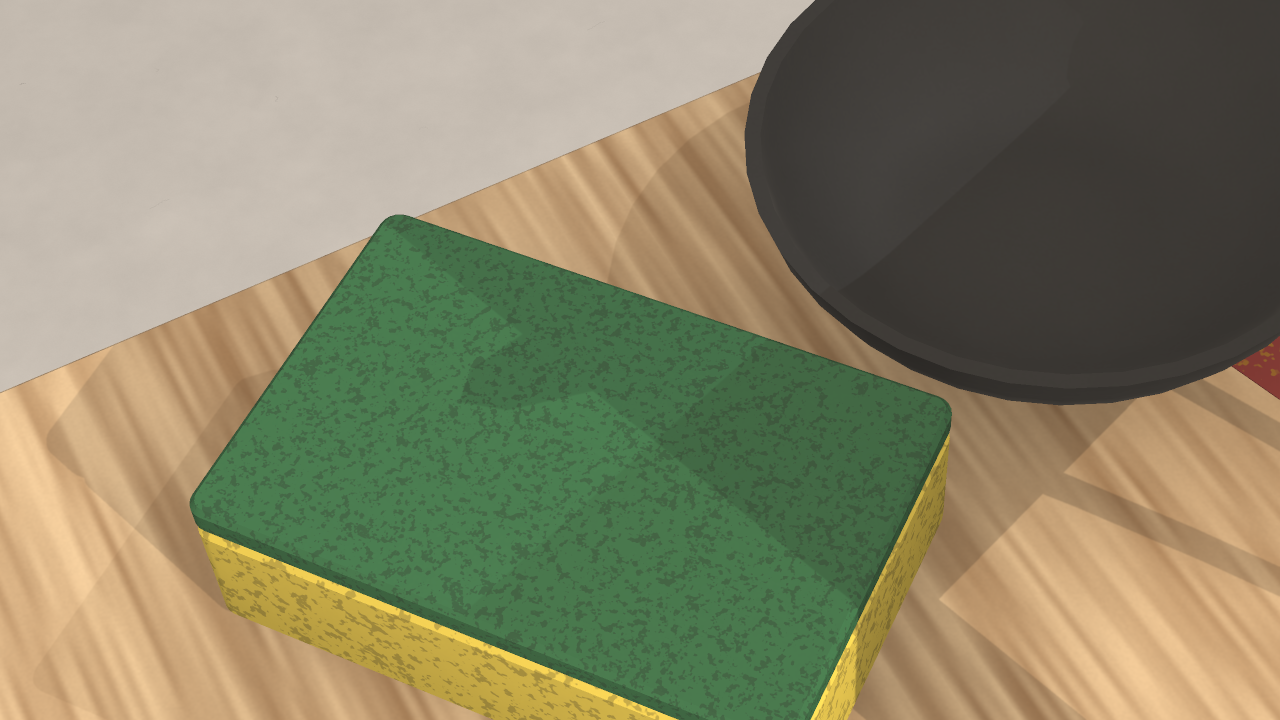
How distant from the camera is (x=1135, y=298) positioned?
443 millimetres

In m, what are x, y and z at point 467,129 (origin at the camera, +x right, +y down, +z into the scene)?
(-0.122, -0.163, 1.671)

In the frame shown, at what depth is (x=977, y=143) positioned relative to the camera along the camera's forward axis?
46.9 centimetres

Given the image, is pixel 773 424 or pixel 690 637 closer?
pixel 690 637

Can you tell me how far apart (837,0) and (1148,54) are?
0.210 ft

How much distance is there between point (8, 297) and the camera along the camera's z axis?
160.0 cm

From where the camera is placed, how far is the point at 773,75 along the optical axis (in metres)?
0.45

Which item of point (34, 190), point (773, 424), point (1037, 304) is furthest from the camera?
point (34, 190)

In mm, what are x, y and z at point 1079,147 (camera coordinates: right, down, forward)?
(87, -42, 466)

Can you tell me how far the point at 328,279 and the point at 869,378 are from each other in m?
0.12

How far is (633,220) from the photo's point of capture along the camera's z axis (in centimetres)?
46.7

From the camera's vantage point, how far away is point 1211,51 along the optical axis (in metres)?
0.46

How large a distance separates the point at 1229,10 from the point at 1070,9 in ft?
0.10

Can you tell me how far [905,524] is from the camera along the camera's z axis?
38.9cm

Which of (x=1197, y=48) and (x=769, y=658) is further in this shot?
(x=1197, y=48)

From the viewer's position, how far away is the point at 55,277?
160.9cm

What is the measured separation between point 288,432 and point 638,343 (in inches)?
2.42
